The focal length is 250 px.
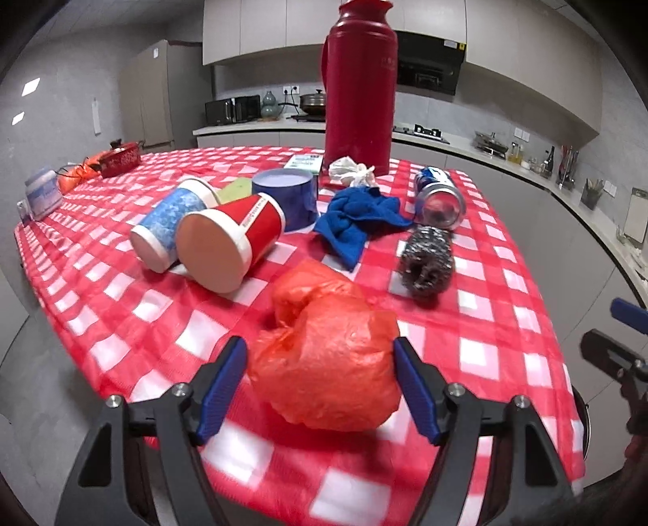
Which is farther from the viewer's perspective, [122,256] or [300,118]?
[300,118]

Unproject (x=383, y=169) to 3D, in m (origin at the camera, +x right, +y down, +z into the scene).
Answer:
(0.125, -0.197, 0.417)

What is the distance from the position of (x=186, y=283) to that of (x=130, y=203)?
32.1 cm

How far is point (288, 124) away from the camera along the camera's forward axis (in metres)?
1.585

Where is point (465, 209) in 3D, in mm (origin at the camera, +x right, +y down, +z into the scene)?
(173, -77, 242)

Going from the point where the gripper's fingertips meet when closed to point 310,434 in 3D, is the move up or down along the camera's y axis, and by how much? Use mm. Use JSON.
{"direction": "down", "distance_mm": 48}

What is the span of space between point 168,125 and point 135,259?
2174 mm

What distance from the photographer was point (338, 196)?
25.8 centimetres

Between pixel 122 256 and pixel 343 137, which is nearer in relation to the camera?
pixel 122 256

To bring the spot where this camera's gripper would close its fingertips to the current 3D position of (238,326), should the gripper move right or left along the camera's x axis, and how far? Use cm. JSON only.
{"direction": "left", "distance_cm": 5.3}

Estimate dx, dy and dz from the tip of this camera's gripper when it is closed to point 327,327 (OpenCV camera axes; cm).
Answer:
(0.5, -1.2, -2.5)

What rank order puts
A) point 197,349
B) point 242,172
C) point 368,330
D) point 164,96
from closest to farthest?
point 368,330, point 197,349, point 242,172, point 164,96

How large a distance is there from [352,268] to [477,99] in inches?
87.40

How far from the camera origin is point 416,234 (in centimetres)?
19.2

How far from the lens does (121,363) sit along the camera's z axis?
129 mm

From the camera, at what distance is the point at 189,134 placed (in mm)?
1835

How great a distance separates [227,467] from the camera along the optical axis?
0.092 meters

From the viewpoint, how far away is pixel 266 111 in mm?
1840

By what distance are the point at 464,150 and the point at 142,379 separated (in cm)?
182.2

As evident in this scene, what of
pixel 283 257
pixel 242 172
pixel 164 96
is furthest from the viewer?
pixel 164 96

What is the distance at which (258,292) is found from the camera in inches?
7.51

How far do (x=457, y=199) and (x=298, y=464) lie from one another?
11.08 inches

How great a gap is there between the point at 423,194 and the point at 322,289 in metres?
0.193

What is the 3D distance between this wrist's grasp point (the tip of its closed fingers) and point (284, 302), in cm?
2.8

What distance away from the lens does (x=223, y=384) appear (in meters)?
0.083

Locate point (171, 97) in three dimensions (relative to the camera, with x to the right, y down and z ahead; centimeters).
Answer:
(-124.4, -154.5, 144.6)
